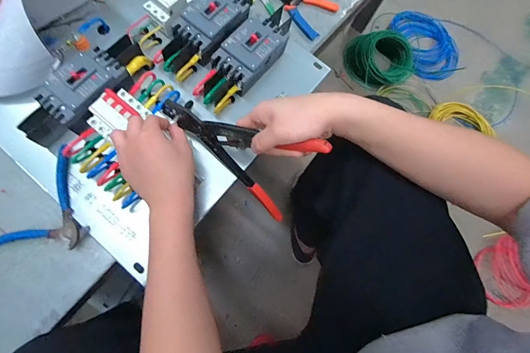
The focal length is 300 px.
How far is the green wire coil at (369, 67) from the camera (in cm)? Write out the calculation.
Edge pixels: (342, 59), (413, 59)
True size across the line of sight: about 25.4 cm
Apparent size = 413 - 342 = 71 px
Distance = focal length * true size / apparent size = 300 * 25.4 / 71 = 107.3 cm
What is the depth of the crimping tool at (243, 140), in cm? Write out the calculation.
Edge pixels: (161, 109), (331, 150)
True size across the line of sight: about 26.3 cm
Apparent size = sqrt((331 - 161)^2 + (150 - 109)^2) = 175 px
Distance = focal length * true size / apparent size = 300 * 26.3 / 175 = 45.1 cm
